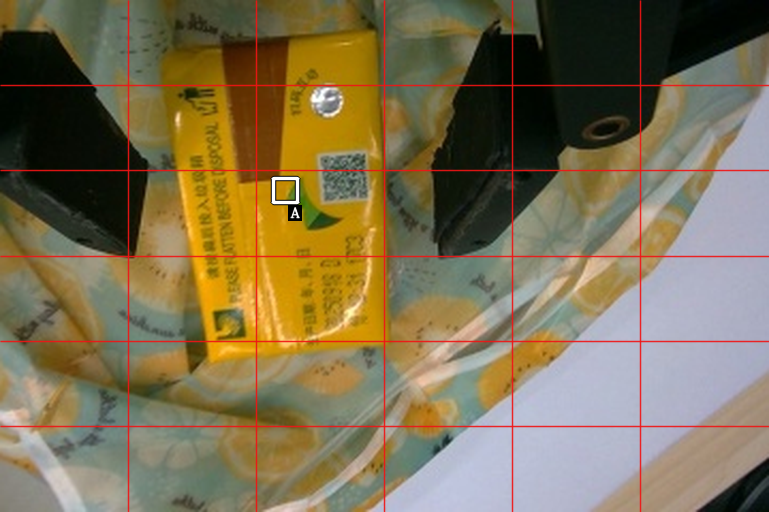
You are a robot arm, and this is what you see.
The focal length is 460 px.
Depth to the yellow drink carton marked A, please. 3.6 inches
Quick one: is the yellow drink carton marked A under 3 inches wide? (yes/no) yes
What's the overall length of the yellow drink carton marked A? 2.5 inches
